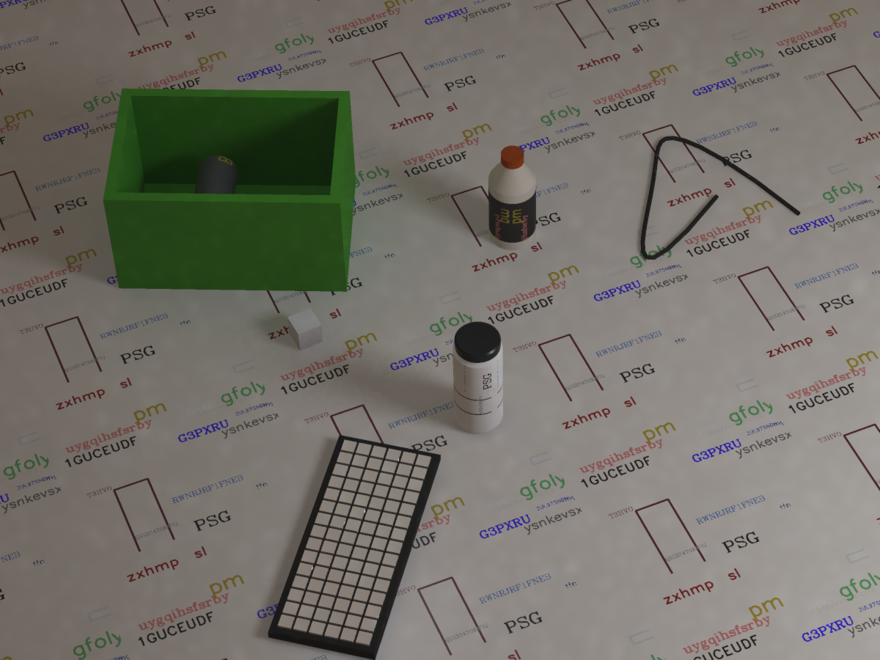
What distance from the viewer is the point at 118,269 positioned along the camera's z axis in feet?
10.858

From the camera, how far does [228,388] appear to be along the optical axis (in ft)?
10.583

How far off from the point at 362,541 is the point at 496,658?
0.223 meters

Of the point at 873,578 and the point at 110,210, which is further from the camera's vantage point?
the point at 110,210

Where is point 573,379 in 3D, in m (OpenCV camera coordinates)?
(0.170, 0.063, 3.223)

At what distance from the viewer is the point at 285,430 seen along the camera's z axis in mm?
3181

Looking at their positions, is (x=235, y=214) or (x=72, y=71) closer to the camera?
(x=235, y=214)

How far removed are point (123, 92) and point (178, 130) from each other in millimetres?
92

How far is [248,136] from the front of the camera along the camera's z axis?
11.079 feet

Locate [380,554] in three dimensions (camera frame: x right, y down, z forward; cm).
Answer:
(-7.1, 26.8, 303.5)

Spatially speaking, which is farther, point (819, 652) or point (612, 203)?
point (612, 203)

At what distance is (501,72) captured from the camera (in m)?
3.583

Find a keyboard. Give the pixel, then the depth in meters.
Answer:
[355,548], 3.042 meters

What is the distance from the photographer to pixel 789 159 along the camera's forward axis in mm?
3462

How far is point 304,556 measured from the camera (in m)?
3.036

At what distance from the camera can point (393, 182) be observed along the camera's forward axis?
11.319 ft

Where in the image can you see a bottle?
[512,201]

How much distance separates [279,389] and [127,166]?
0.364 metres

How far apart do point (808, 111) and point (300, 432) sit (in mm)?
878
